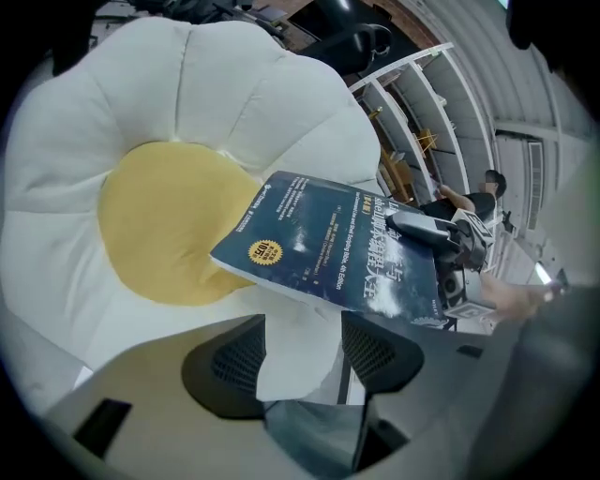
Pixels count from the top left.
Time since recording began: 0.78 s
**Note to self: check how much farther pixel (344, 195) is from the camera than pixel (426, 274). In cm, please.**
Roughly 6.2 centimeters

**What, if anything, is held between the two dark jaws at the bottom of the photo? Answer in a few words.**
Nothing; they are open.

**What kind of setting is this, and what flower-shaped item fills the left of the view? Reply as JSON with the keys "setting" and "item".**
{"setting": "indoor room", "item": "cushion"}

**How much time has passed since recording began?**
0.78 s have passed since recording began.

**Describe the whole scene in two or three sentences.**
A fisheye view looks past two open dark gripper jaws at a large white flower-shaped cushion with a yellow centre. A dark blue book with Chinese and English text on its cover is over the cushion, with another gripper-like device at its right side. Behind are white shelves, some dark objects and part of a person.

